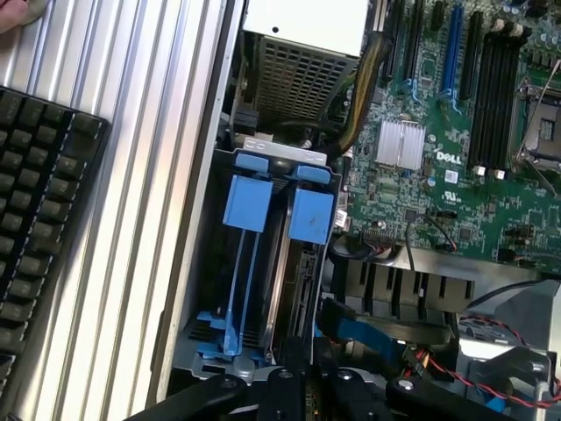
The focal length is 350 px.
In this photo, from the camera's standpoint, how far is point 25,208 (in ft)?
0.905

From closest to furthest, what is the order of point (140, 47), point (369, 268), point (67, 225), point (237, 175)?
point (237, 175), point (369, 268), point (67, 225), point (140, 47)

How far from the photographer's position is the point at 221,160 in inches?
7.03

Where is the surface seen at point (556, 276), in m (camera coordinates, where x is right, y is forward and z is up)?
(0.282, 0.348, -0.063)

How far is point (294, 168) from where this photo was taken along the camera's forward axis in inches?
7.20

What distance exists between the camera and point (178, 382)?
0.173 metres

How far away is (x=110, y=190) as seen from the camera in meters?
0.320

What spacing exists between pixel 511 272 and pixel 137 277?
371 millimetres

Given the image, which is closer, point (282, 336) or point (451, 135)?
point (282, 336)

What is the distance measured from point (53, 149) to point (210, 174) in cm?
19.0

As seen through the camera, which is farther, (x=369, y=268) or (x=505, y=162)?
(x=505, y=162)

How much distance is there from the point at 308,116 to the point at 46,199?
222mm

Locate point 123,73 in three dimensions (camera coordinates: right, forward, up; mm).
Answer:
(-150, 326, 135)

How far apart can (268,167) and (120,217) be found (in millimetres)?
197

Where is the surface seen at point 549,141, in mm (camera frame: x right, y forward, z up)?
(272, 345, 74)

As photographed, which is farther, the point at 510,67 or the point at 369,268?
the point at 510,67

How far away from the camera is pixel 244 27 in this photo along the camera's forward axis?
0.558 feet

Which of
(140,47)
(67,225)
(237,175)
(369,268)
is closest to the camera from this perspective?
(237,175)

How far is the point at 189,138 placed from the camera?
33.1 centimetres

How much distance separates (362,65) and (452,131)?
0.143m

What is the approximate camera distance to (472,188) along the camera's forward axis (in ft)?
1.098

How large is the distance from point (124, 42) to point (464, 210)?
14.41 inches

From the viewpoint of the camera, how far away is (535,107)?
0.346 m
